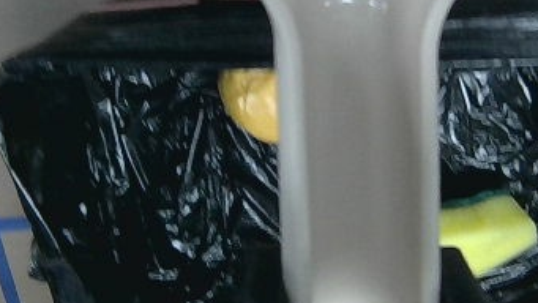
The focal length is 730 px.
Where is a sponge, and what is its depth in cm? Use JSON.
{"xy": [486, 224], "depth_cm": 38.1}
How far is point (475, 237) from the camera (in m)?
0.381
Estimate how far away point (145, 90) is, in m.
0.355
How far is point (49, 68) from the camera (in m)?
0.350
